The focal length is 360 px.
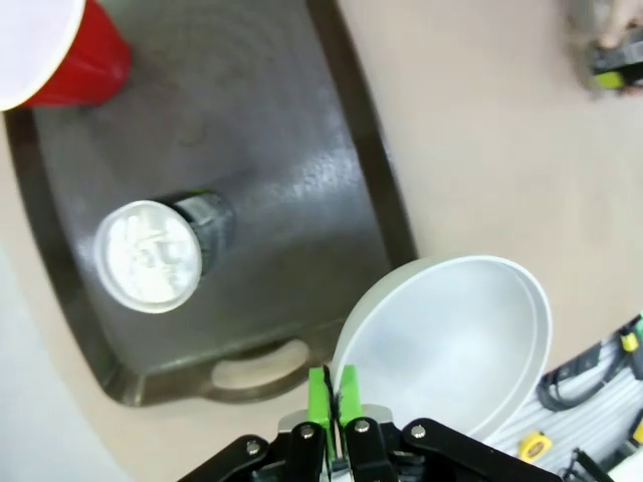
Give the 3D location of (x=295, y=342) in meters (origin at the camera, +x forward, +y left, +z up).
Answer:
(0.303, 0.015, -0.080)

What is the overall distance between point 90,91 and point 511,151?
0.36m

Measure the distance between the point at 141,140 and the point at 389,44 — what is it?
0.707ft

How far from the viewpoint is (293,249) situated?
0.937ft

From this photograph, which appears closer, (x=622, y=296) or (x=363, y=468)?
(x=363, y=468)

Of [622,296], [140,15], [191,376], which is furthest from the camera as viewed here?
[622,296]

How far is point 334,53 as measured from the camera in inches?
10.06

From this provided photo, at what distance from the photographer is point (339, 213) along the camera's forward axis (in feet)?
0.93

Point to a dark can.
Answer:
(152, 256)

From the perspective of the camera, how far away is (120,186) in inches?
10.05

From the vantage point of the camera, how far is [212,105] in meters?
0.25

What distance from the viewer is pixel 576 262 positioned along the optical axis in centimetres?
35.2

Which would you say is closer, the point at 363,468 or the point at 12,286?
the point at 363,468

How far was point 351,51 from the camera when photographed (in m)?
0.26

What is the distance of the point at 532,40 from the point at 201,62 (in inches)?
13.13

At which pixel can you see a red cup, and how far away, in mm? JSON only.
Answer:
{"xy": [60, 51], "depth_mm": 136}

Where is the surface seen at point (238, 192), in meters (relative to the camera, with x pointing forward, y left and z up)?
(0.271, 0.057, 0.043)

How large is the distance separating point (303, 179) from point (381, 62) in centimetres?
11.8

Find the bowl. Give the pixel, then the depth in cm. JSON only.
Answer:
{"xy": [452, 342], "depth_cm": 17.0}

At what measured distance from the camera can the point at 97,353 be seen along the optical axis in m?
0.28
